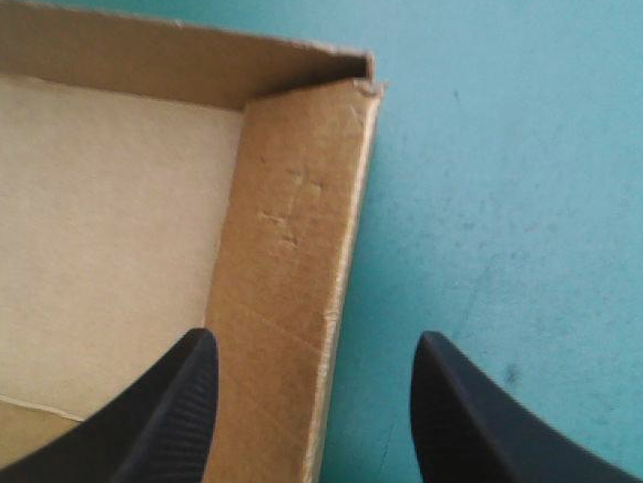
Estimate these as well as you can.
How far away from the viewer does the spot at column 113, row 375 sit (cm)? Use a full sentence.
Measured from the camera, the spot at column 113, row 375 is 27.9 cm away.
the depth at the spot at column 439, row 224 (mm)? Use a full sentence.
The depth of the spot at column 439, row 224 is 276 mm.
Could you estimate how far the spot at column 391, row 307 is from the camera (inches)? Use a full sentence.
The camera sees the spot at column 391, row 307 at a depth of 10.8 in.
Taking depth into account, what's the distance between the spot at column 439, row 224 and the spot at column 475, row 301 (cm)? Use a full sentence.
Taking depth into account, the spot at column 439, row 224 and the spot at column 475, row 301 are 4.1 cm apart.
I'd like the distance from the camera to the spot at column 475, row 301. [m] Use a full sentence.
The spot at column 475, row 301 lies at roughly 0.272 m from the camera.
